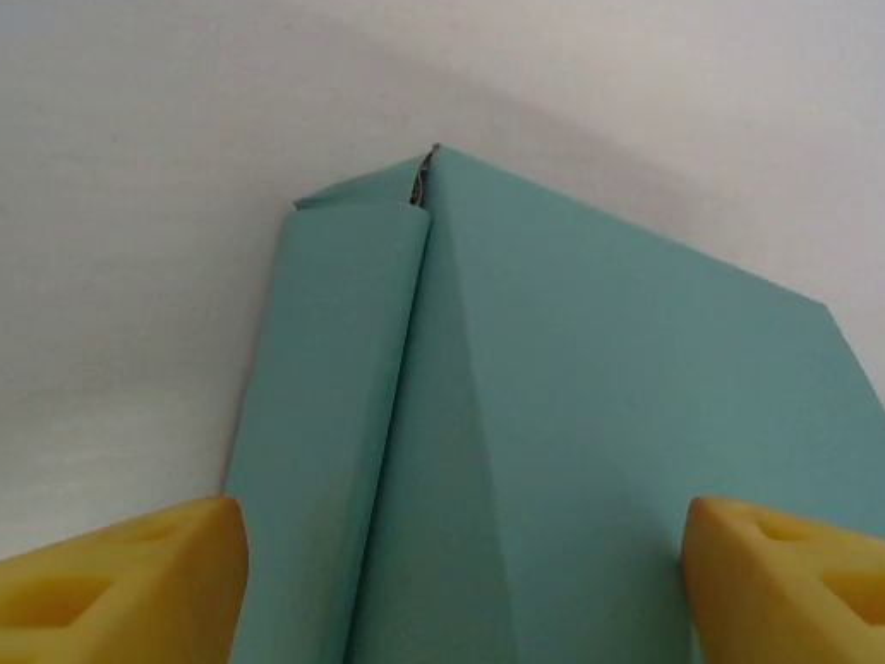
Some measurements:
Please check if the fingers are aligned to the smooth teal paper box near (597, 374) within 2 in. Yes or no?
Yes

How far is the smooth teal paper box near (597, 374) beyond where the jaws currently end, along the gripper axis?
Around 0.9 in

